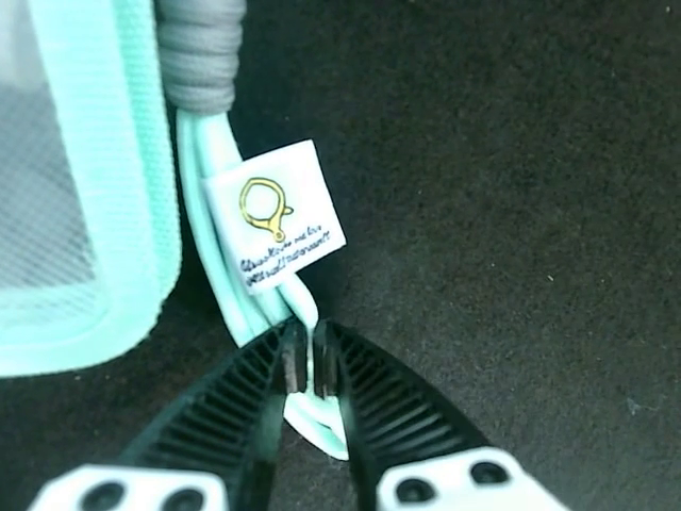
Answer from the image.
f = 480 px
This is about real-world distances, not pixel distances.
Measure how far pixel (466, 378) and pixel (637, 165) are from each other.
Approximately 8.0 centimeters.

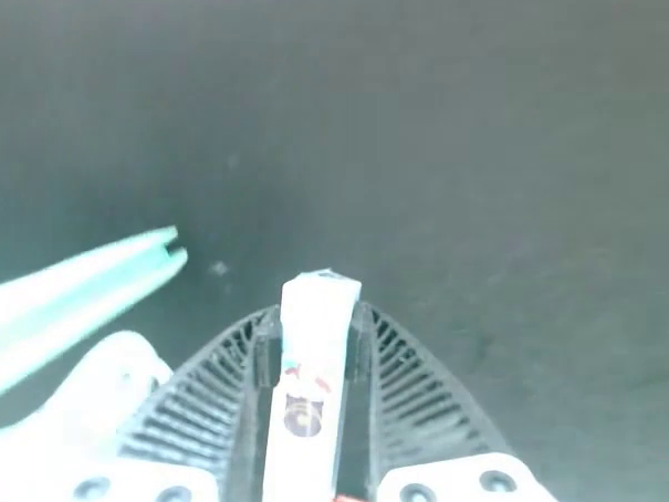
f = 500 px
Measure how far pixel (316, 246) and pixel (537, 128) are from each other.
Approximately 11.8 centimeters.

